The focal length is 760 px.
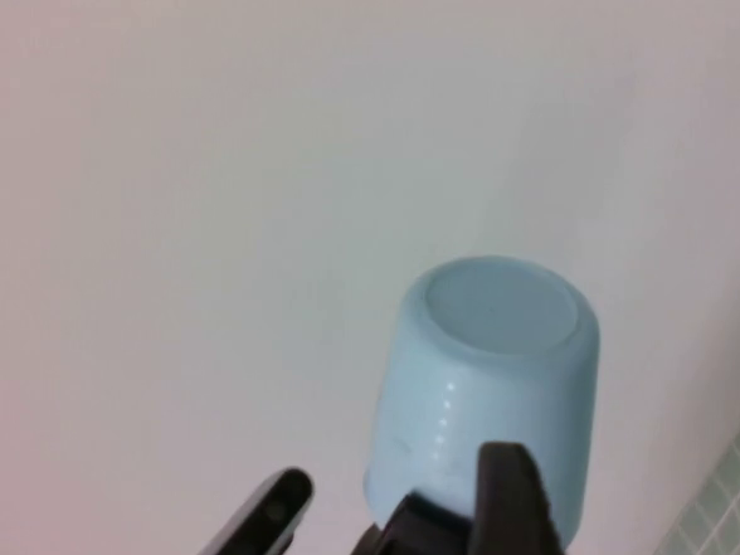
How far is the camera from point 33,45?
0.498 meters

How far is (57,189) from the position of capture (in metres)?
0.555

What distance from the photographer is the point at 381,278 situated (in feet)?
1.889

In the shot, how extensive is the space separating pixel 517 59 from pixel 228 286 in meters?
0.276

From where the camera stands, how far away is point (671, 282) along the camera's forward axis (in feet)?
1.840

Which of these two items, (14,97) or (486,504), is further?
(14,97)

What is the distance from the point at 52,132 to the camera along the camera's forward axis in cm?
53.0

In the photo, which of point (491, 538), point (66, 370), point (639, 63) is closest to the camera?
point (491, 538)

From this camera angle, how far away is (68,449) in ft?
2.338

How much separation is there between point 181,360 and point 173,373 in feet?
0.056

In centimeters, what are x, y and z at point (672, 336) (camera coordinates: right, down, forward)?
(23.2, 4.6, 59.2)

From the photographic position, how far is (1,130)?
53.2cm

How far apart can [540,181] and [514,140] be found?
0.119 ft

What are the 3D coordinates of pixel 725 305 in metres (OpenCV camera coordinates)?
(0.263, 0.021, 0.574)

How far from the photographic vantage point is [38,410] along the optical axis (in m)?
0.684

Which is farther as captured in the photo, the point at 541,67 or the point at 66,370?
the point at 66,370

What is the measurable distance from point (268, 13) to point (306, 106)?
0.061 metres

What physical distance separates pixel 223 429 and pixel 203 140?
0.282 m

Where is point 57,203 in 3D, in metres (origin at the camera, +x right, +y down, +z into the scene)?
(-0.231, -0.055, 0.562)

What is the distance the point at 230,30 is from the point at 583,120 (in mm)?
227

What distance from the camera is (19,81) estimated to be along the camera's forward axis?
0.512 metres

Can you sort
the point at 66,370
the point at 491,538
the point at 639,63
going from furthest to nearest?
the point at 66,370, the point at 639,63, the point at 491,538

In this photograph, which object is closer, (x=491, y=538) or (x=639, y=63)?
(x=491, y=538)
